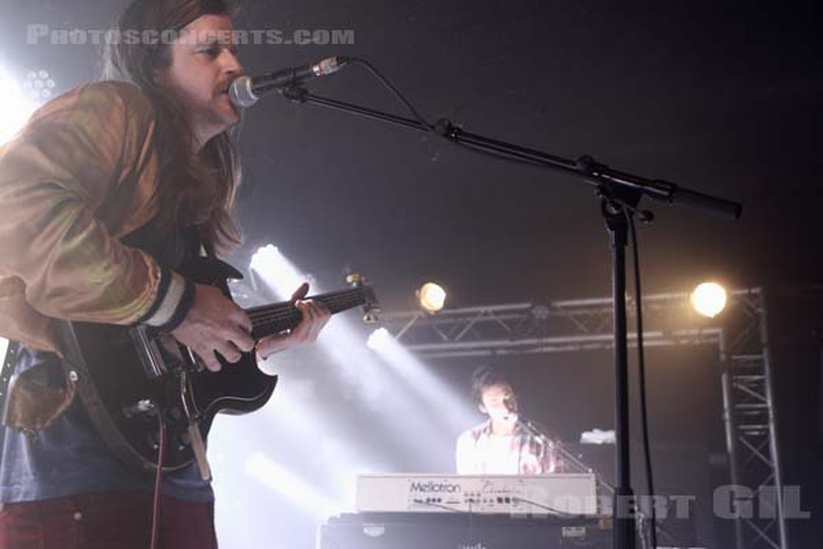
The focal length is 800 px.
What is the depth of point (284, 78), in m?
2.047
